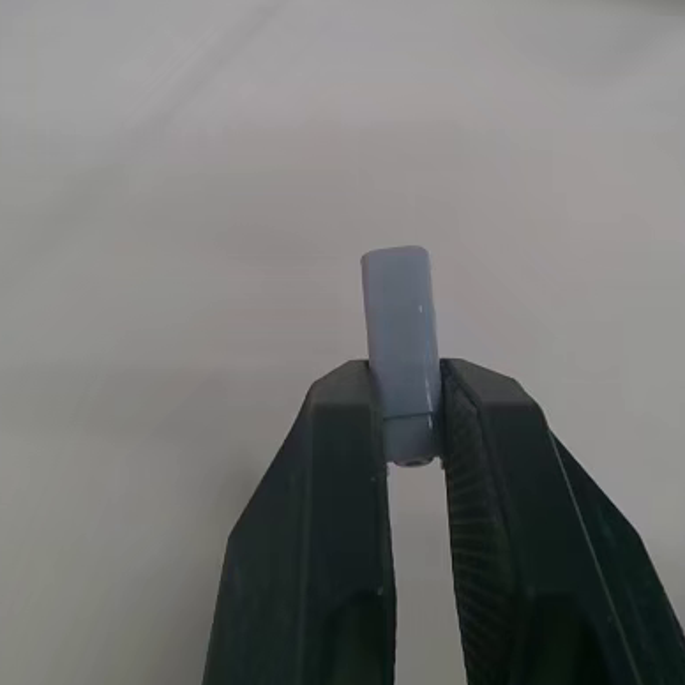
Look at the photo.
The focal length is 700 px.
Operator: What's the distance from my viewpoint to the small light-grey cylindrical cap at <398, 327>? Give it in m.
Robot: roughly 0.094 meters
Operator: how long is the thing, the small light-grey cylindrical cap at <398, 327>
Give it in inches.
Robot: roughly 1.2 inches
